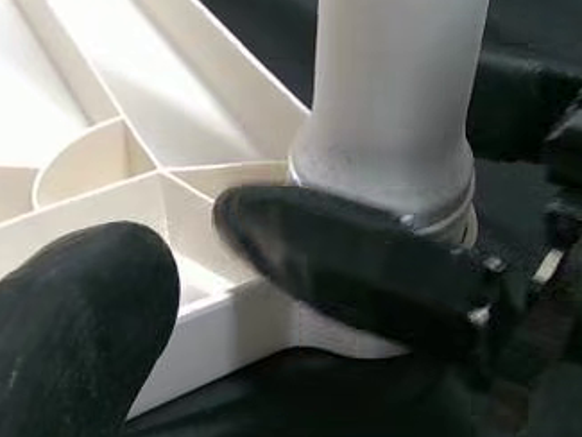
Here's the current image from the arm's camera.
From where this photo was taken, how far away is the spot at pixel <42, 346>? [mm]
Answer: 67 mm
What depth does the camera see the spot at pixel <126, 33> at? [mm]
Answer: 309 mm
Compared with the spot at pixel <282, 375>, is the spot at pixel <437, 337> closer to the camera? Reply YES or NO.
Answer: YES
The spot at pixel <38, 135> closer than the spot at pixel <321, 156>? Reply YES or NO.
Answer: NO
